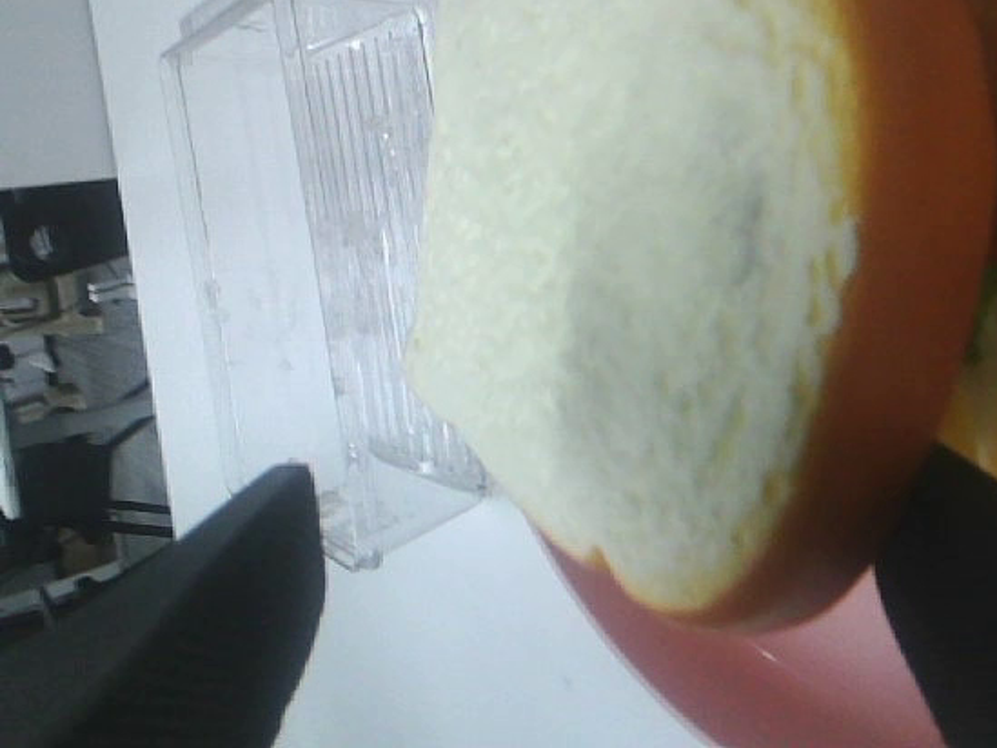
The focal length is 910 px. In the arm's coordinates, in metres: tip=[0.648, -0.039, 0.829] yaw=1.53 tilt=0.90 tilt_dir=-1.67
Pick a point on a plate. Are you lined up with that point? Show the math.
Plate: pixel (821, 683)
Where the gripper would land if it went straight down: (581, 514)
Error right in the picture ≈ -0.009 m, after correcting for the viewing angle (in raw pixels, the point is right of the landing spot)
Error up in the picture ≈ -0.076 m
Picture right, in the arm's axes = (cos(yaw), sin(yaw)) = (cos(1.53), sin(1.53)) = (0.041, 0.999)
Picture up, in the arm's axes = (-sin(yaw), cos(yaw)) = (-0.999, 0.041)
Move = error right × picture right + error up × picture up = -0.009 × (0.041, 0.999) + (-0.076) × (-0.999, 0.041) = (0.076, -0.012) m
New position = tip + move = (0.648, -0.039) + (0.076, -0.012) = (0.724, -0.051) m
Distance to move = √(0.076² + (-0.012)²) = 0.077 m
Lined up (within 0.02 m)? 0.077 ≥ 0.02, so no
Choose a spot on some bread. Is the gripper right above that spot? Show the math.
Bread: pixel (712, 175)
Where the gripper would land if it went straight down: (581, 514)
Error right in the picture ≈ 0.015 m
Error up in the picture ≈ 0.048 m
Picture right, in the arm's axes = (cos(yaw), sin(yaw)) = (cos(1.53), sin(1.53)) = (0.041, 0.999)
Picture up, in the arm's axes = (-sin(yaw), cos(yaw)) = (-0.999, 0.041)
Move = error right × picture right + error up × picture up = 0.015 × (0.041, 0.999) + 0.048 × (-0.999, 0.041) = (-0.047, 0.017) m
New position = tip + move = (0.648, -0.039) + (-0.047, 0.017) = (0.601, -0.022) m
Distance to move = √((-0.047)² + 0.017²) = 0.050 m
Lined up (within 0.02 m)? 0.050 ≥ 0.02, so no
